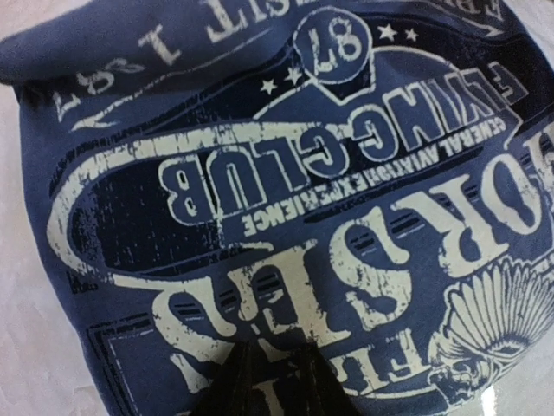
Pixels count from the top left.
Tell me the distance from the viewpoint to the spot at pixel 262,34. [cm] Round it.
Maybe 10 cm.
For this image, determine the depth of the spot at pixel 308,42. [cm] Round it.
The spot at pixel 308,42 sits about 11 cm away.
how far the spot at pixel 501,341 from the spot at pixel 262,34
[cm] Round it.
Around 15 cm.
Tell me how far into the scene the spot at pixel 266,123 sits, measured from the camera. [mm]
Close to 109 mm.
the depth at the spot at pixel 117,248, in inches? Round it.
Depth: 3 in.
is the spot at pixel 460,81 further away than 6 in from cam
No.
